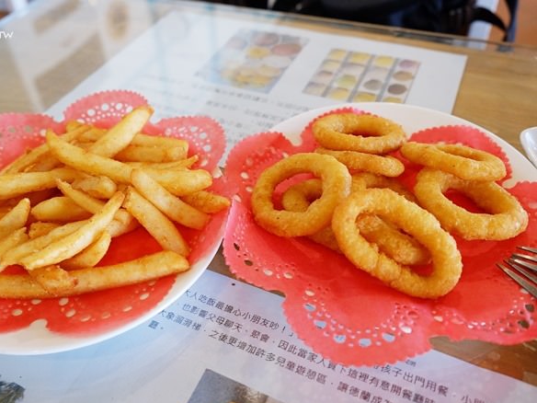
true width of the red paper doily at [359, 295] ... 173 mm
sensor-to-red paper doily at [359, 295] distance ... 376 mm
